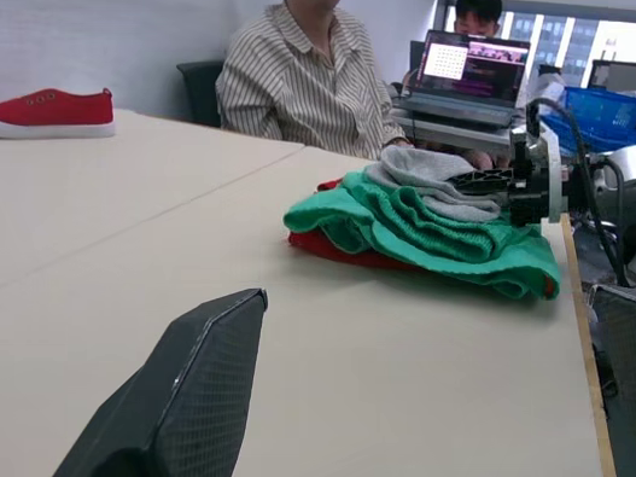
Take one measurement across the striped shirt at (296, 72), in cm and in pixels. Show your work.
Physical span ≈ 37.0 cm
Opposite edges: (227, 58), (385, 91)
Span in the image = sqrt((385 - 227)^2 + (91 - 58)^2) = 161 px
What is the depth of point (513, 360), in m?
0.31
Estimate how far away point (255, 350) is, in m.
0.10
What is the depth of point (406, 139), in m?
1.19
